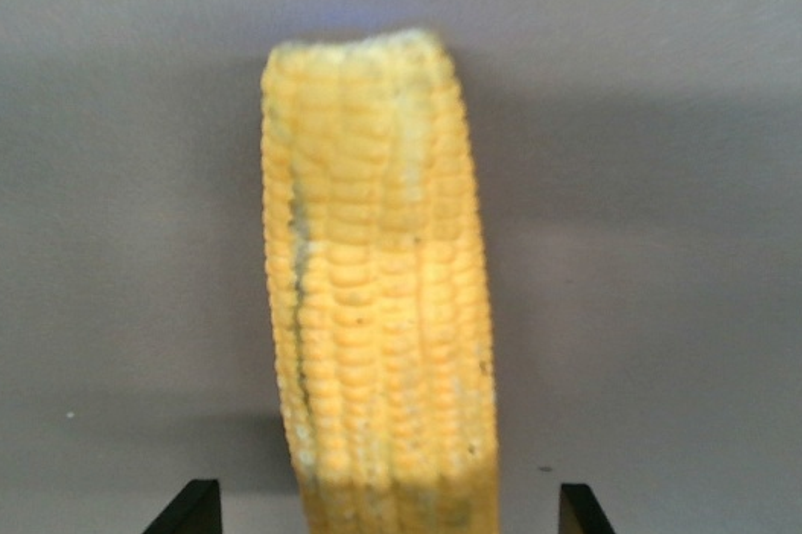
The yellow corn cob @ <381, 350> within 3 centimetres of the fingers' ends? Write 1 for yes and 0 for no. 0
